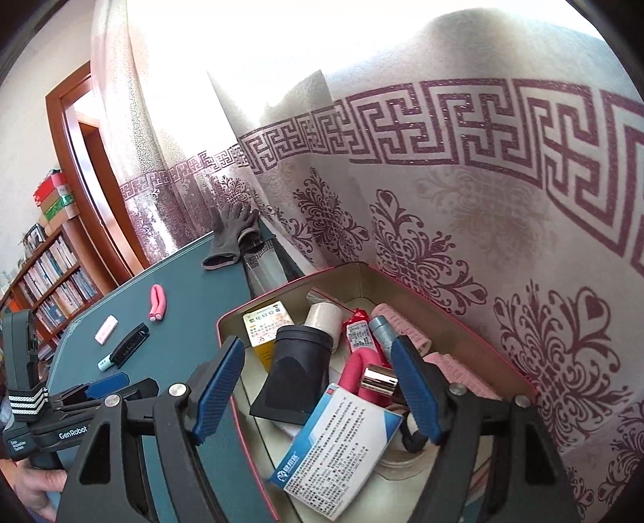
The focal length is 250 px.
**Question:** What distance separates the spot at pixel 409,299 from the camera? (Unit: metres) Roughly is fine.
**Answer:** 0.22 metres.

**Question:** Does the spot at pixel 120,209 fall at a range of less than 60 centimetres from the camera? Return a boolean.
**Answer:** false

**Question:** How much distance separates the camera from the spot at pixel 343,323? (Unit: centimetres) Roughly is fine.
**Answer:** The spot at pixel 343,323 sits about 25 centimetres away.

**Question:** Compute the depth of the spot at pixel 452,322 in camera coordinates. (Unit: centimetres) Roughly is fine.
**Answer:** I'd estimate 18 centimetres.

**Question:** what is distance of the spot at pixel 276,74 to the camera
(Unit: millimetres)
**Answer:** Somewhere near 213 millimetres.

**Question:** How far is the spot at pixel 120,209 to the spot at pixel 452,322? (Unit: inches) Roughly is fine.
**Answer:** About 82 inches.

